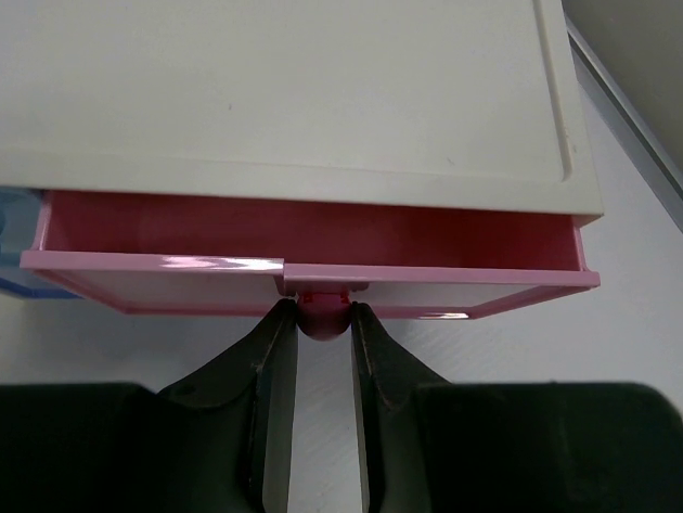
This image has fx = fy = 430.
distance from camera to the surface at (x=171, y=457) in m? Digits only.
0.049

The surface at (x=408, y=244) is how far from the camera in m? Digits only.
0.186

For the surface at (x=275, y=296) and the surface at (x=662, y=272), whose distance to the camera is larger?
surface at (x=662, y=272)

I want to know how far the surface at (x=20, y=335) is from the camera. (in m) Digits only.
0.226

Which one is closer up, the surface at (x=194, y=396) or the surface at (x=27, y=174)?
surface at (x=194, y=396)

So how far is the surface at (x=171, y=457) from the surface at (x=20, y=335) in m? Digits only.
0.235

